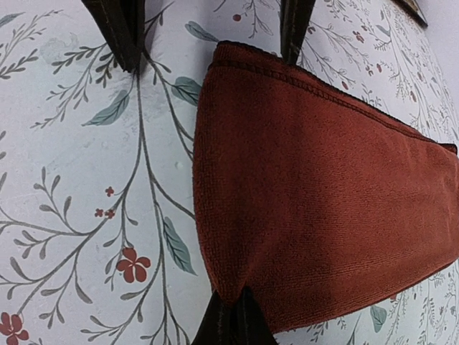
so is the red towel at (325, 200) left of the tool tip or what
no
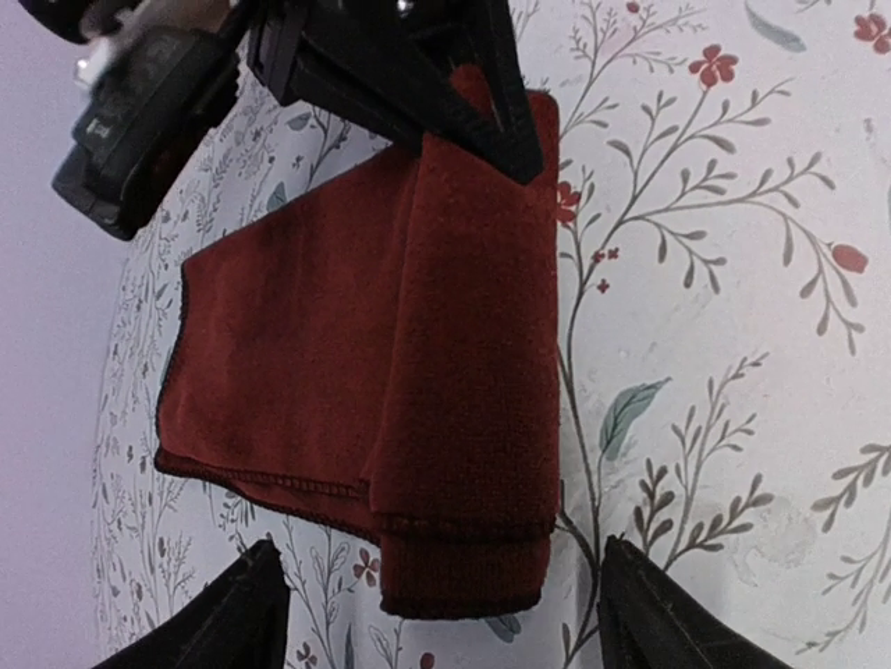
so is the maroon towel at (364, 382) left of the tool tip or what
yes
